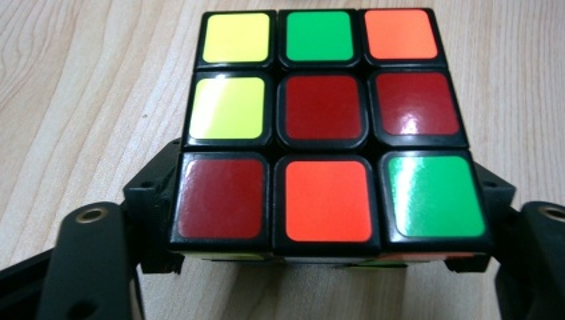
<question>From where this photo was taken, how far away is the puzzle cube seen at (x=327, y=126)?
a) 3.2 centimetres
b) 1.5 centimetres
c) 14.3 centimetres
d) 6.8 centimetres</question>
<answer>d) 6.8 centimetres</answer>
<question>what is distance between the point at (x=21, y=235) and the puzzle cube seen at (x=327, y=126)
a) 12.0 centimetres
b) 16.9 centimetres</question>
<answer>a) 12.0 centimetres</answer>
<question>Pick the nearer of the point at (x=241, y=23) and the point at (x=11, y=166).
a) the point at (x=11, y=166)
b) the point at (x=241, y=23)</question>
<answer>b) the point at (x=241, y=23)</answer>
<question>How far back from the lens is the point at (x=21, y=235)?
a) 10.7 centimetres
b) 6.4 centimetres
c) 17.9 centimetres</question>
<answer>a) 10.7 centimetres</answer>
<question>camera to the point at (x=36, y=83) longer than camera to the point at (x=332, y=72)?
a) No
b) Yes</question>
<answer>b) Yes</answer>
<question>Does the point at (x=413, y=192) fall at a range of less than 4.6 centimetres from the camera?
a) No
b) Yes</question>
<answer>a) No</answer>
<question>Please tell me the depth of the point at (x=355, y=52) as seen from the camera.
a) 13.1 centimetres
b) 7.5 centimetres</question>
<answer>b) 7.5 centimetres</answer>
